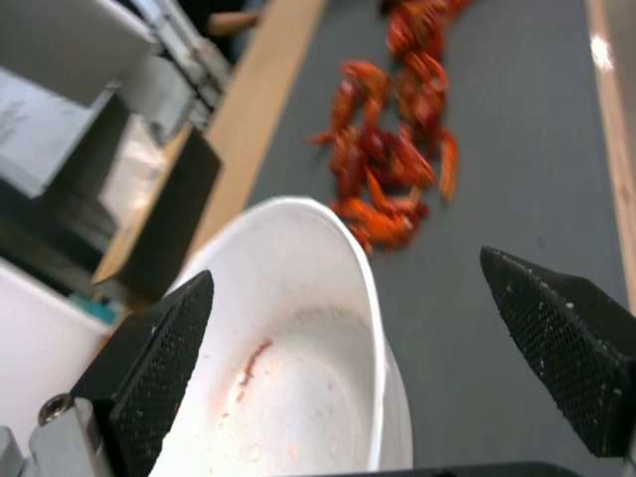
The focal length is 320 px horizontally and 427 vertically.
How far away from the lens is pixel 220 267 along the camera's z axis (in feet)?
1.019

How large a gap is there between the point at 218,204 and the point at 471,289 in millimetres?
387

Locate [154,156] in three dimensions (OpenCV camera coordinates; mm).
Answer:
(-254, -97, 498)

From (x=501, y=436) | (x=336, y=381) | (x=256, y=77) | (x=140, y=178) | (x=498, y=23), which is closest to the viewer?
(x=501, y=436)

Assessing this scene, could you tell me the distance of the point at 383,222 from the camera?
308 mm

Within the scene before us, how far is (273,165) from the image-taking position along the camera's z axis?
0.467 meters

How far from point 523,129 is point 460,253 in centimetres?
10.0

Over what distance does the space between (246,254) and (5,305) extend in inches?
16.27

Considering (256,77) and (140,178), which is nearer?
(140,178)

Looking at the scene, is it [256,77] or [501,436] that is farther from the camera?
[256,77]

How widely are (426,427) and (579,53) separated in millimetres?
268

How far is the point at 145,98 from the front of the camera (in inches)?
99.10

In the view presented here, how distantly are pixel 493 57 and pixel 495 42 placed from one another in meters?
0.019

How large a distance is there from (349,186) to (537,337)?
0.275 meters

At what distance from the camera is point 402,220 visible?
29.5 cm

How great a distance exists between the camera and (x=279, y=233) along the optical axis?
29.8cm

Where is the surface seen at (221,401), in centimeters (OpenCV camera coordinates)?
(-9.5, 12.0, 31.9)

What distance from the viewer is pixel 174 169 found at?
1.643 feet

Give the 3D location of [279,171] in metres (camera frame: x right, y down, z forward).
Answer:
(-0.054, -0.071, 0.450)

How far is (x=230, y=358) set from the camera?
1.076 ft

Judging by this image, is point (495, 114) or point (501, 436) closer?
point (501, 436)

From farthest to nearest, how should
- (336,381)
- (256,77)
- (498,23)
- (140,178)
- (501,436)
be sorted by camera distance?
(256,77)
(140,178)
(498,23)
(336,381)
(501,436)

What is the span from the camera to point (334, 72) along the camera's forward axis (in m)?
0.486
